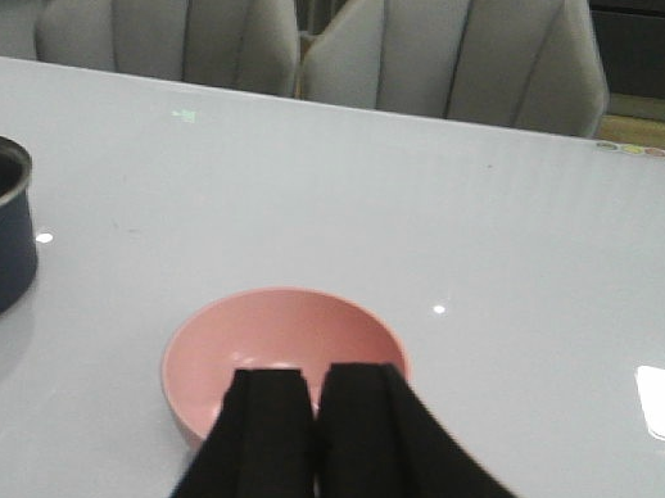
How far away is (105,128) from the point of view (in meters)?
0.742

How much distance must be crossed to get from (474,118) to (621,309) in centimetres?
64.0

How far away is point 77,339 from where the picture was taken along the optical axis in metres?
0.428

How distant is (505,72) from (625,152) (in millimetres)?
324

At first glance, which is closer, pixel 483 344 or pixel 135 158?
pixel 483 344

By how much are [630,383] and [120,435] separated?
334mm

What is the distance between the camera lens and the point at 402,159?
733mm

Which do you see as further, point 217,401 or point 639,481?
point 639,481

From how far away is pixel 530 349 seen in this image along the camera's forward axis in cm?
46.2

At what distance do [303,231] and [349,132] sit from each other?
25.2 centimetres

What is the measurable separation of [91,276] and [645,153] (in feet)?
2.152

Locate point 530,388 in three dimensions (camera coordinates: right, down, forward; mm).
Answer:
(131, 92, 429)

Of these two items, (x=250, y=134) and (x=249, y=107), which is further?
(x=249, y=107)

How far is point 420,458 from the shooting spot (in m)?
0.084

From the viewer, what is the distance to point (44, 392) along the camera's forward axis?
38.7 centimetres

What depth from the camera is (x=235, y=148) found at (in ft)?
2.383

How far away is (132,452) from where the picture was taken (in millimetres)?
356

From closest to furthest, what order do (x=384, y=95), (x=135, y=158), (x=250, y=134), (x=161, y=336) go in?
(x=161, y=336), (x=135, y=158), (x=250, y=134), (x=384, y=95)

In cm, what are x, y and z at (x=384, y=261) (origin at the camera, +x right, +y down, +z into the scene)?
(4.5, 1.0, 54.5)

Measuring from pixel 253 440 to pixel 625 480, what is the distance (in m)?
0.350

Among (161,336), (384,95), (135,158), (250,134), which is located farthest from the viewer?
(384,95)

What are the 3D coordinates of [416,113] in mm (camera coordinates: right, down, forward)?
(148, -239, 1121)

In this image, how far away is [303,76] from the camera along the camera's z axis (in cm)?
104.9
